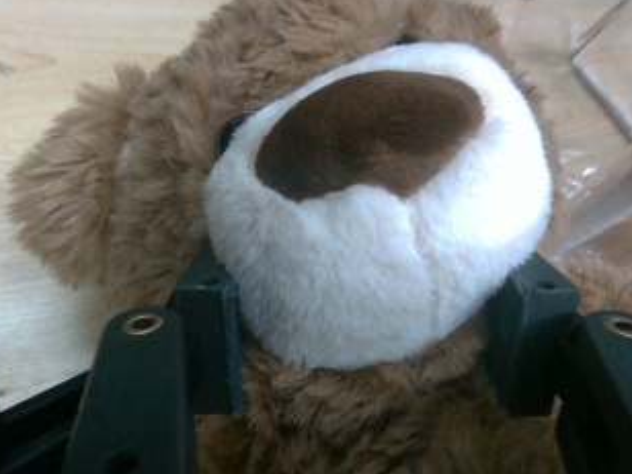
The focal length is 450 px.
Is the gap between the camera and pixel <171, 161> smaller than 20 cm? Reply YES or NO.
YES
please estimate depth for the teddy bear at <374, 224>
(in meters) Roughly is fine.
Estimated at 0.08 m.
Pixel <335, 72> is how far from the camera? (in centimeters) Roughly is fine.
Its depth is about 9 cm.
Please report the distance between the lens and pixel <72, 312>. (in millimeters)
I'd say 152 mm.
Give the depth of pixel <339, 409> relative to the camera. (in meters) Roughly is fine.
Roughly 0.08 m.
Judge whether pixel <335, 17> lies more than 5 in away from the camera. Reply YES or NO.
NO
